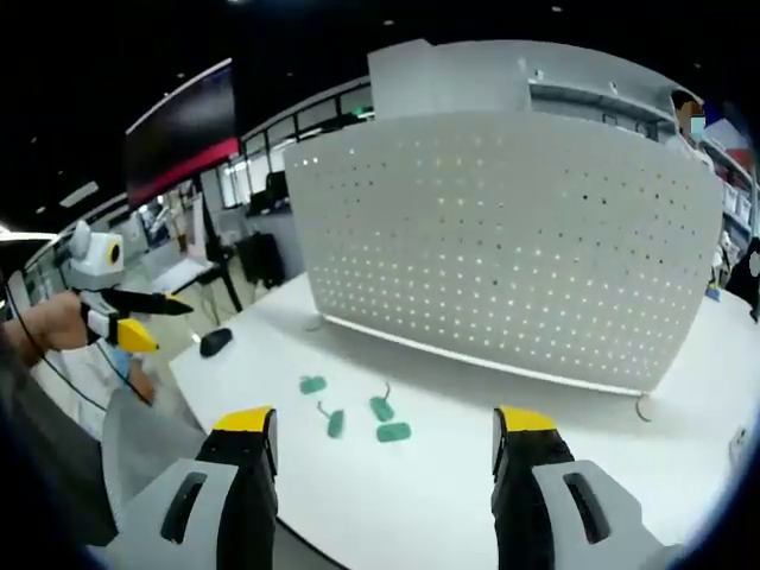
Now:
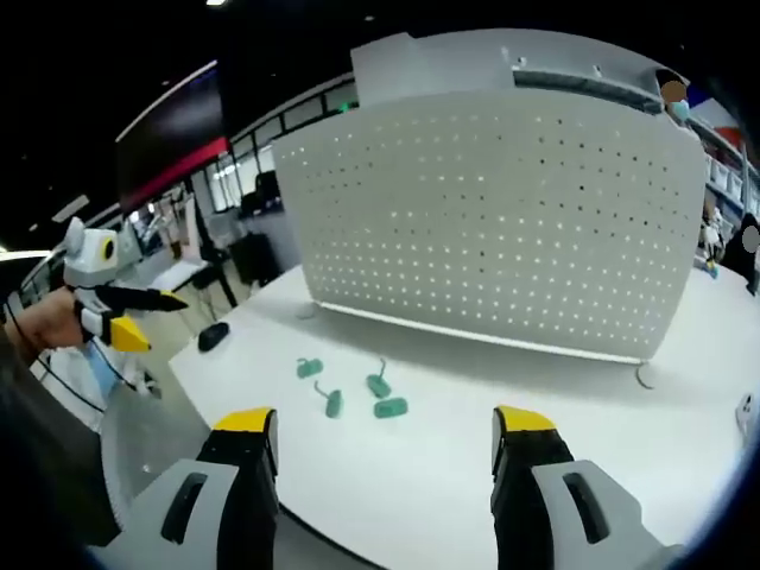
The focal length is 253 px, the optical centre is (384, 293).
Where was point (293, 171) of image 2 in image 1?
[304, 181]
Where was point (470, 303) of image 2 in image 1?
[479, 330]
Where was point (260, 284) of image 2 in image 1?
[265, 285]
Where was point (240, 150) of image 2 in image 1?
[252, 147]
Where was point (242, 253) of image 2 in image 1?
[249, 252]
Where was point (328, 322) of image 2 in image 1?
[333, 337]
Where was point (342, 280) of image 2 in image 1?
[350, 296]
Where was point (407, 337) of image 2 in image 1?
[413, 359]
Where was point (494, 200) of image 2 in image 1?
[511, 228]
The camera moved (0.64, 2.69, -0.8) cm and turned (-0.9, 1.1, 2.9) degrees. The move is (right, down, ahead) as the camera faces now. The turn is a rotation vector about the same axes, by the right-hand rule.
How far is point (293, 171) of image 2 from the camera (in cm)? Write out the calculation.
Match in image 1: (304, 181)
Lens distortion: too large to triangulate
Depth ≈ 39.9 cm
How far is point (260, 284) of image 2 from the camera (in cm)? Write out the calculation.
Match in image 1: (265, 285)
Lens distortion: too large to triangulate
Depth ≈ 248.4 cm
